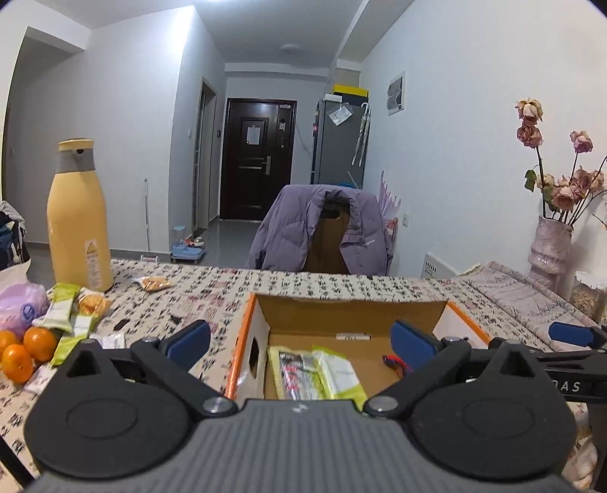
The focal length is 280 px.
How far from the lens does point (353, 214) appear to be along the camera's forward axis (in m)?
1.195

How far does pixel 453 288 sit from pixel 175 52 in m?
2.934

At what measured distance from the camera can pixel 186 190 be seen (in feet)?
9.872

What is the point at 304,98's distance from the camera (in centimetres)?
418.5

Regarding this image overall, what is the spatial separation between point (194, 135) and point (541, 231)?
3.365m

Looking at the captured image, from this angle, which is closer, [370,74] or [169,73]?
[169,73]

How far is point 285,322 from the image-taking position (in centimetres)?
42.8

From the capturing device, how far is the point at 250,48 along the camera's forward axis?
319.7 cm

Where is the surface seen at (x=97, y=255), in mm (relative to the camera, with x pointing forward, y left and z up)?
(448, 395, -5)

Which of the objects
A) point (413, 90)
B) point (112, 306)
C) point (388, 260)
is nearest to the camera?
point (112, 306)

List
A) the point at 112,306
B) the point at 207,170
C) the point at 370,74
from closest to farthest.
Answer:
the point at 112,306 < the point at 370,74 < the point at 207,170

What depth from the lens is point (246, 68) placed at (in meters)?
3.764

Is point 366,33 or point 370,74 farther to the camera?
point 370,74

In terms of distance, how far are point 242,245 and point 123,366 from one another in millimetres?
3340

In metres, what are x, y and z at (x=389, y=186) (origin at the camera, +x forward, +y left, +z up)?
(2.254, -0.735, 0.558)

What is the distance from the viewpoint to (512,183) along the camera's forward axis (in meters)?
0.873

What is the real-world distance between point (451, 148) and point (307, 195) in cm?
86.2

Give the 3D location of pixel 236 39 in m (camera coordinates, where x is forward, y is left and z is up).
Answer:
(2.884, 0.858, 2.805)

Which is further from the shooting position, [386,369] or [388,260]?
[388,260]

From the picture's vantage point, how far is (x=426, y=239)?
5.304 ft

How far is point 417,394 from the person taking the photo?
0.062 m

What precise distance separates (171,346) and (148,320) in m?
0.388

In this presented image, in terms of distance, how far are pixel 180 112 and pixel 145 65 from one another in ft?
2.210
